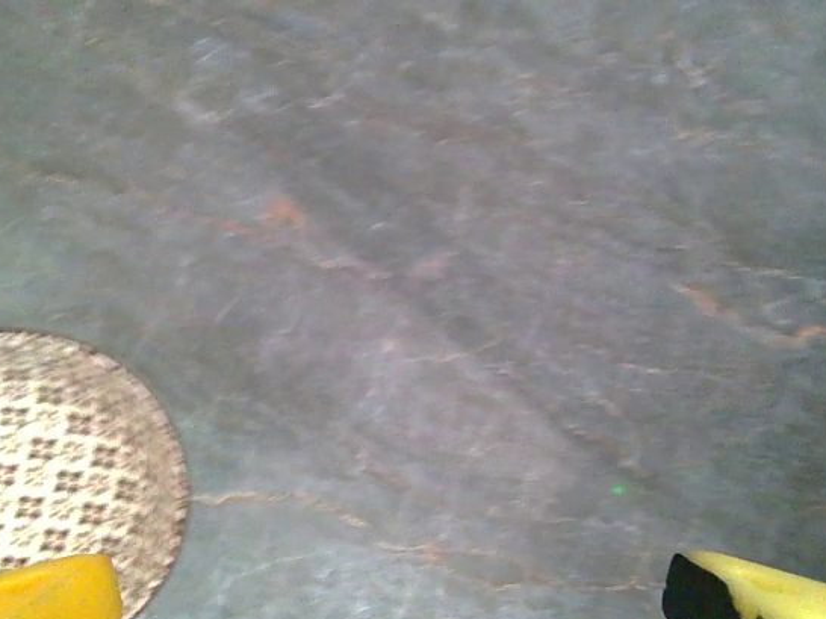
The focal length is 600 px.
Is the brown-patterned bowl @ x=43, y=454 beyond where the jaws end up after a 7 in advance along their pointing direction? no
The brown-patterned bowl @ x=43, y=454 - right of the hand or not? no
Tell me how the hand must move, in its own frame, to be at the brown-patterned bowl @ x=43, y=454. left 4.9 in, down 2.0 in, forward 4.2 in
